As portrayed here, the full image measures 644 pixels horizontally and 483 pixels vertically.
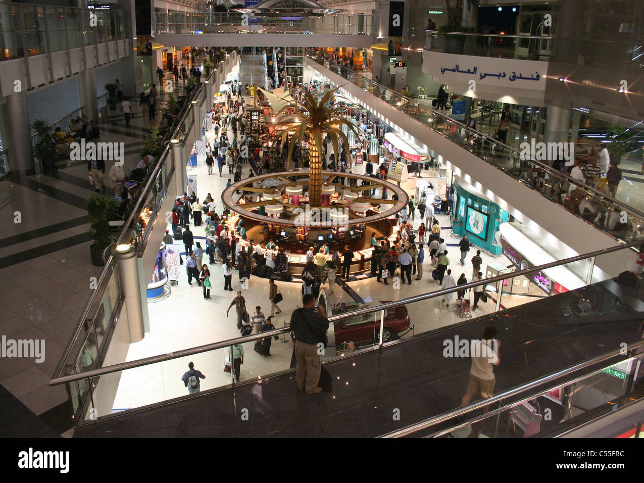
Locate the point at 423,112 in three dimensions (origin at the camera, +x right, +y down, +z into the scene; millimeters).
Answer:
(3716, -4705, 19943)

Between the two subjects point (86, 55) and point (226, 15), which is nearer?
point (86, 55)

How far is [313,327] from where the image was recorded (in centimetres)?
562

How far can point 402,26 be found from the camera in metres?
34.0

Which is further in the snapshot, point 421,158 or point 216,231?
point 421,158

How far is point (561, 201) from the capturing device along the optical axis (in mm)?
11648

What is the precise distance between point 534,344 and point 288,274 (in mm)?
11768

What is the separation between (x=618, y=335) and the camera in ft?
22.0

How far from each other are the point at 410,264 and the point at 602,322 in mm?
9763

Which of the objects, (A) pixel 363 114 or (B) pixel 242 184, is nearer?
(B) pixel 242 184

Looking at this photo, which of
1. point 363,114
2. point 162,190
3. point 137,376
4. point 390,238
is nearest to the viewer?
point 137,376

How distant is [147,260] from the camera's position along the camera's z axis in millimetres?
10152

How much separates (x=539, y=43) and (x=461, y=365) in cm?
1262

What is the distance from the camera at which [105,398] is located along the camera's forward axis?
5720 mm

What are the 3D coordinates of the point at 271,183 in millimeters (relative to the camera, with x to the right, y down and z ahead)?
(-2108, -2414, 22731)

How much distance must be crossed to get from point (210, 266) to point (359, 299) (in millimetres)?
5745

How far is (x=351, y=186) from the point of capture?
22564mm

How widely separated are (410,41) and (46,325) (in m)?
29.3

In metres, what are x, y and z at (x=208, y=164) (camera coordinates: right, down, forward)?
(-5.70, -3.86, 27.45)

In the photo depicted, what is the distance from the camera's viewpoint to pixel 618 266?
7.84 metres

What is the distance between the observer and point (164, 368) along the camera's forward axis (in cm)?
562

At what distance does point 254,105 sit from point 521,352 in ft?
112

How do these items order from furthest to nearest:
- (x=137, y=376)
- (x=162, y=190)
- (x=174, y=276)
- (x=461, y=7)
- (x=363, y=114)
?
(x=363, y=114) → (x=461, y=7) → (x=174, y=276) → (x=162, y=190) → (x=137, y=376)
